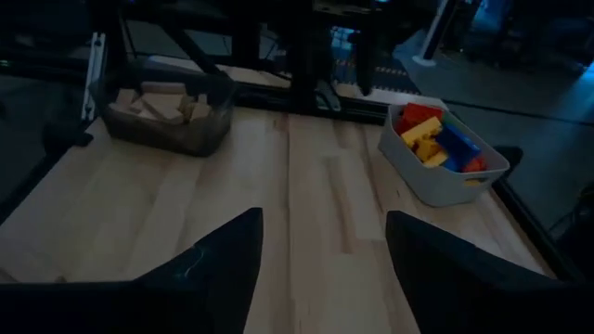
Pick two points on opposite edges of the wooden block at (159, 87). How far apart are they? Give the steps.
Real span ≈ 8.0 cm
Endpoints: (141, 86), (184, 89)
Span in pixels = sqrt((184 - 141)^2 + (89 - 86)^2) = 43 px
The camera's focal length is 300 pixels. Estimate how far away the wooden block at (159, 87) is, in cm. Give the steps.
Depth = focal length * real span / span in pixels = 300 * 8.0 / 43 = 55.8 cm
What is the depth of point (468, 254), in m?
0.071
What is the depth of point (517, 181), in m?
2.203
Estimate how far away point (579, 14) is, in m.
3.927
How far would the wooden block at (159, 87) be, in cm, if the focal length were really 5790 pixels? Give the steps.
Depth = focal length * real span / span in pixels = 5790 * 8.0 / 43 = 1077.2 cm
